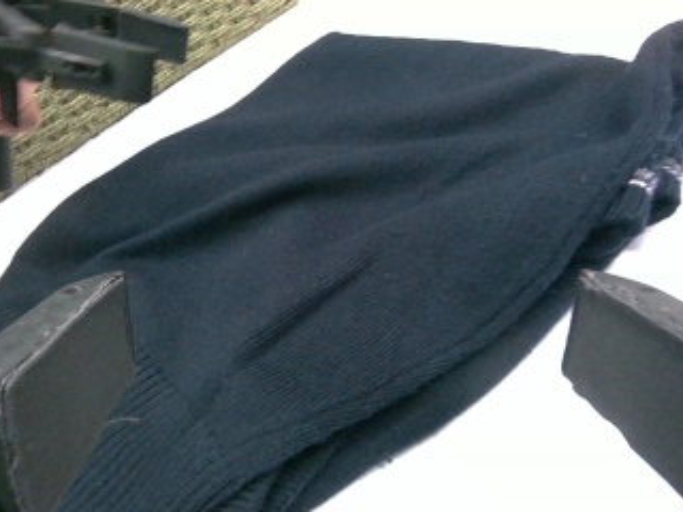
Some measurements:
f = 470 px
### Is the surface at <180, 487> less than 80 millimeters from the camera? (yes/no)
No.

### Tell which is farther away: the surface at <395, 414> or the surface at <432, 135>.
surface at <432, 135>

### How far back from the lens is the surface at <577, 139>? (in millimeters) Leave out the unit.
212

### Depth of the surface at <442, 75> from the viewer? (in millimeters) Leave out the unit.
262

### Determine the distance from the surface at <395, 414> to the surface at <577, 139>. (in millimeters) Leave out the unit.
146

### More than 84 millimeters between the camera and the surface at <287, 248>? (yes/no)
Yes.

